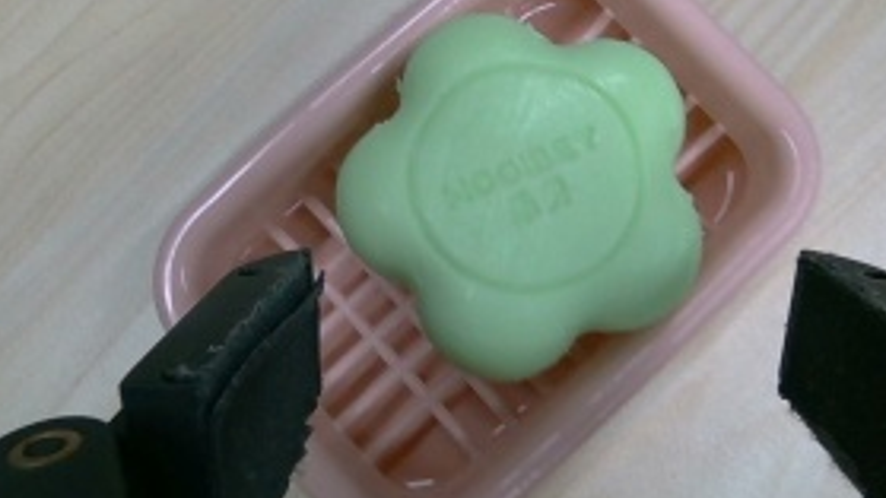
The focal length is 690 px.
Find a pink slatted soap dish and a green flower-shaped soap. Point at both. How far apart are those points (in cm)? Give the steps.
Pink slatted soap dish: at (249, 242), depth: about 14.3 cm
Green flower-shaped soap: at (528, 195), depth: about 11.4 cm
Difference across the image: about 5.7 cm
Depth difference = 14.3 - 11.4 = 2.9 cm
Distance = sqrt(difference across the image^2 + depth difference^2) = sqrt(5.7^2 + 2.9^2) = 6.4 cm
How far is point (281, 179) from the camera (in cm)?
13.9
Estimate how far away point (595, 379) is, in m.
0.13
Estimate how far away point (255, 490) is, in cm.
7.5
